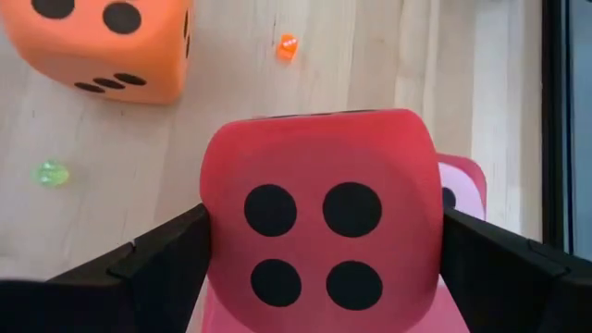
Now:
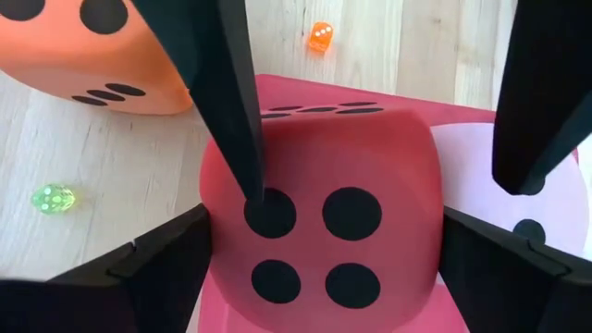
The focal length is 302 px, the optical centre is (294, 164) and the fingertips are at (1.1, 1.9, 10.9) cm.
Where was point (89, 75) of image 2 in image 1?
[102, 65]
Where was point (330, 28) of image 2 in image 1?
[296, 40]
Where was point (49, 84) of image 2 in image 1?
[61, 71]
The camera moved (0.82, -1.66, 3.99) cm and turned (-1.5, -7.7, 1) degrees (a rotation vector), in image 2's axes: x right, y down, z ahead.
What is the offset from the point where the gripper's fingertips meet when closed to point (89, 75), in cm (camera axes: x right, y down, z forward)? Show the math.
In image 1: (102, 65)
Lens distortion: small
Corrected for the turn = (102, 65) rotated by (1.5, 7.7, -1) degrees = (152, 66)
Parallax in x = 152 - 89 = 63 px
Pixels from centre = 152 - 294 = -142 px
Depth = (focal length * move right - pixels from centre * move ahead) / parallax = (302 * 0.82 - (-142) * 3.99) / 63 = (247.64 - (-566.58)) / 63 = 814.22 / 63 = 12.9 cm
Right of the camera ≈ -8.9 cm
Down from the camera ≈ -3.9 cm
From the fingertips = (right, down, depth) - fingertips = (-8.9, -3.9, 12.9) - (1.1, 1.9, 10.9) = (-10.0, -5.8, 2.0) cm
Would the fingertips close on that exact spot? no
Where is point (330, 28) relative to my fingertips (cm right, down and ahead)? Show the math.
In image 1: (296, 40)
Lens distortion: small
Corrected for the turn = (296, 40) rotated by (1.5, 7.7, -1) degrees = (335, 29)
Parallax in x = 335 - 330 = 5 px, too small to triangulate
Estimated depth ≈ 20.7 cm
Right of the camera = (x - centre x) * depth / focal length = (330 - 294) * 20.7 / 302 = 2.5 cm
Down from the camera = (y - centre y) * depth / focal length = (28 - 164) * 20.7 / 302 = -9.3 cm
From the fingertips = (right, down, depth) - fingertips = (2.5, -9.3, 20.7) - (1.1, 1.9, 10.9) = (1.4, -11.2, 9.8) cm
Would the fingertips close on that exact spot? no
